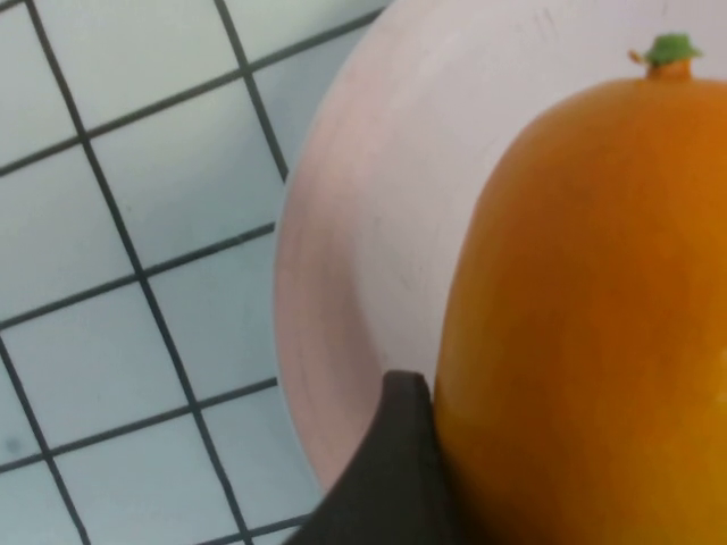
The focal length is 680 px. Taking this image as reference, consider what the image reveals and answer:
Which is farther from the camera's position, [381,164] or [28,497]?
[28,497]

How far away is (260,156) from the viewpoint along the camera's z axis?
0.617ft

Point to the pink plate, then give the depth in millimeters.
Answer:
(364, 226), 175 millimeters

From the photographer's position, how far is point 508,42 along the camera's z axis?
0.164 meters

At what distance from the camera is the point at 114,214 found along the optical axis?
19.7cm

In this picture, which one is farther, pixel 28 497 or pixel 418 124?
pixel 28 497

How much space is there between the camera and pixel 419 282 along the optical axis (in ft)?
0.592

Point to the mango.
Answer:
(591,296)

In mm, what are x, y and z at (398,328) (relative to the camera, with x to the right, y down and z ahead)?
(10, 13, 183)

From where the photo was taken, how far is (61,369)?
0.207 meters

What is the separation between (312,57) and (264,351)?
82mm

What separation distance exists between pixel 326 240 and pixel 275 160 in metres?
0.034

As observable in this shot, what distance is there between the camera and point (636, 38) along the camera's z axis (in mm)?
164

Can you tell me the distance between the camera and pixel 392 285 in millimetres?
181

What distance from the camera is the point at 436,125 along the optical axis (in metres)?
0.170

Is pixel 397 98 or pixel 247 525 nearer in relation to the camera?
pixel 397 98

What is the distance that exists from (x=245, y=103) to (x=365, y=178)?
1.70 inches

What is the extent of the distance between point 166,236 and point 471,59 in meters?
0.096

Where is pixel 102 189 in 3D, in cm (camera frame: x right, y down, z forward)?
(-7.3, -2.7, 19.7)
